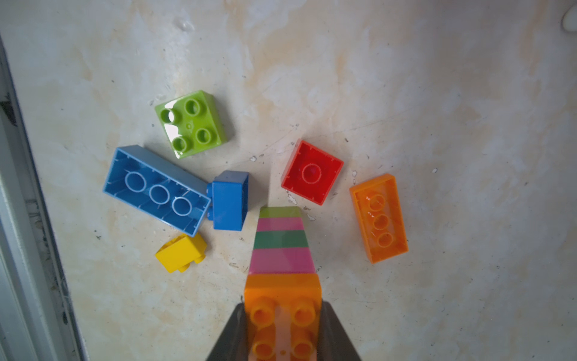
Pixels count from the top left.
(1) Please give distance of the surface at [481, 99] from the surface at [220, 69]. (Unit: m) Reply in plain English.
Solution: The straight-line distance between the surface at [481, 99] and the surface at [220, 69] is 0.187 m.
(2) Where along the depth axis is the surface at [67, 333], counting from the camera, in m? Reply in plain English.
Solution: In this image, the depth of the surface at [67, 333] is roughly 0.204 m.
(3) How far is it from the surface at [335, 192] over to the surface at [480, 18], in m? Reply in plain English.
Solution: As the crow flies, the surface at [335, 192] to the surface at [480, 18] is 0.141 m.
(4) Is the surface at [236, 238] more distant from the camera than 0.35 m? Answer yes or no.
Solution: No.
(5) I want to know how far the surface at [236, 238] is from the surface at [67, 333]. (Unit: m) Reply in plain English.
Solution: The Euclidean distance from the surface at [236, 238] to the surface at [67, 333] measures 0.205 m.
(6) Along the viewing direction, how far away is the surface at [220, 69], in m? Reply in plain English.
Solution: Relative to the camera, the surface at [220, 69] sits at a depth of 0.136 m.
